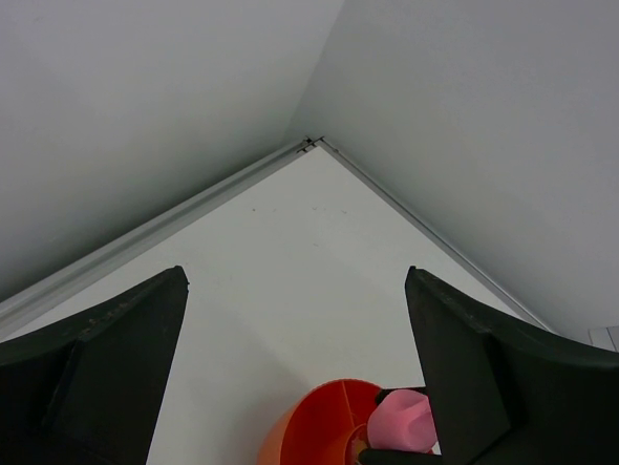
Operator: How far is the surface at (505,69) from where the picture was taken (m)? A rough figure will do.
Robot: around 0.60m
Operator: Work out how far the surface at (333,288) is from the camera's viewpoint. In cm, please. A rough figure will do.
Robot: around 55cm
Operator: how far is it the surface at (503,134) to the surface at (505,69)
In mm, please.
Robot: around 99mm
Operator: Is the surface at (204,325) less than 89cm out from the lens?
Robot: yes
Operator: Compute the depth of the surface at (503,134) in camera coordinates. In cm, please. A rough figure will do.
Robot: around 65cm
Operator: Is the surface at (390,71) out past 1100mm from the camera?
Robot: no
